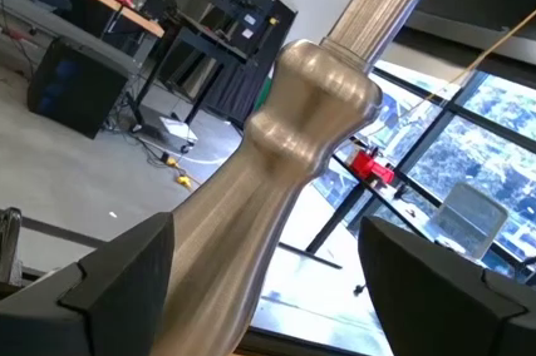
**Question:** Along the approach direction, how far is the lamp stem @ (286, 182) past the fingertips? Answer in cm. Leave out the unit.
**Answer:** 3

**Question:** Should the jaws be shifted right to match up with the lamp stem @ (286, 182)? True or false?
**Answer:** true

